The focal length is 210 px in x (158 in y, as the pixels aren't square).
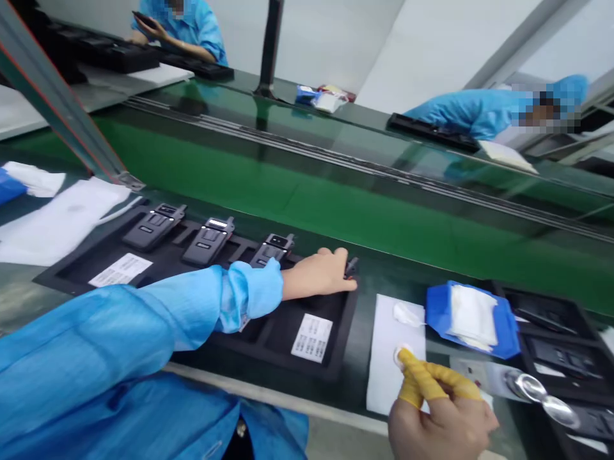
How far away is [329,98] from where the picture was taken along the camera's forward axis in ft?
3.51

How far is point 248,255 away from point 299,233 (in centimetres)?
14.9

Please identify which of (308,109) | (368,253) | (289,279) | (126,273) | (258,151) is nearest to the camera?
(289,279)

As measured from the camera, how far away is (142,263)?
0.35 metres

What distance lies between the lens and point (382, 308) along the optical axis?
1.357 ft

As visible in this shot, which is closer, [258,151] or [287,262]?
[287,262]

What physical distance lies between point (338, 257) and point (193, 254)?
10.00 inches

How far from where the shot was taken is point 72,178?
417mm

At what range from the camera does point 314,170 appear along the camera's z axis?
205.1cm

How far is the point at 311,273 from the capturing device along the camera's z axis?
291mm

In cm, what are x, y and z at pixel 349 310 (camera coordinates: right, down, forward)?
(7.2, 18.5, 36.0)

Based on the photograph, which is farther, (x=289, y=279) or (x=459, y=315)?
(x=459, y=315)

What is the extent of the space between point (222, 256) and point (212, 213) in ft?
0.47

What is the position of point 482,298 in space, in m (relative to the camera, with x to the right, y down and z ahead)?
(0.341, 0.177, 0.426)

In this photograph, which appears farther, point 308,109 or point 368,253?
point 308,109

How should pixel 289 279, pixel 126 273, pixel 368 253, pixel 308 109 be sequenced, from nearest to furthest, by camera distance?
1. pixel 289 279
2. pixel 126 273
3. pixel 368 253
4. pixel 308 109

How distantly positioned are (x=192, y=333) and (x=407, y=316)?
387 mm

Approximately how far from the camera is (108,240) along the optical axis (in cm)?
33.9

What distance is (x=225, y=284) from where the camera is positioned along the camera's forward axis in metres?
0.24

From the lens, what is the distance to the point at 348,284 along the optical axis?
330 mm

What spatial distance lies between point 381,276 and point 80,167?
74.0 centimetres

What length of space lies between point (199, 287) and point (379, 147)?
6.848 ft

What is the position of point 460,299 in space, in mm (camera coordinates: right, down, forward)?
(286, 172, 406)
